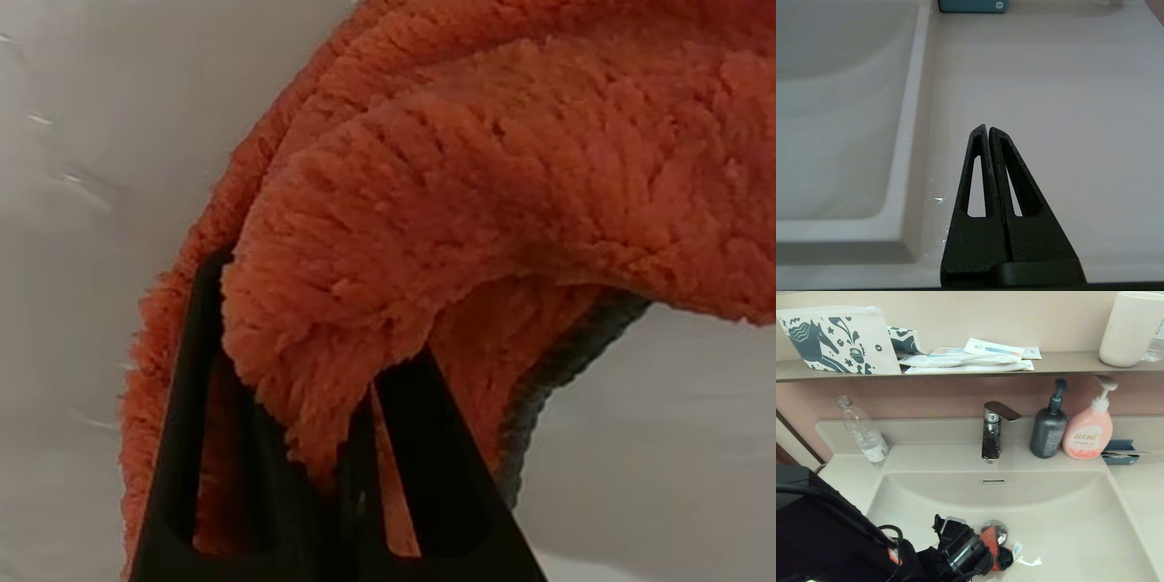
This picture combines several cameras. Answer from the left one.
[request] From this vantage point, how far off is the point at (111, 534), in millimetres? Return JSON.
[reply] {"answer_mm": 155}
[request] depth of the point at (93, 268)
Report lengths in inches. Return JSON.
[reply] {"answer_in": 5.7}
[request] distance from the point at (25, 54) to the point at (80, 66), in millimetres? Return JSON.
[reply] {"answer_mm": 9}
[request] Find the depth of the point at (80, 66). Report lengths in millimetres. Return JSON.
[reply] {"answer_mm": 140}
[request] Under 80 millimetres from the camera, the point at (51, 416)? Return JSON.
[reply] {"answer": false}
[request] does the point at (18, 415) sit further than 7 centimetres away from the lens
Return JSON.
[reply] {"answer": true}
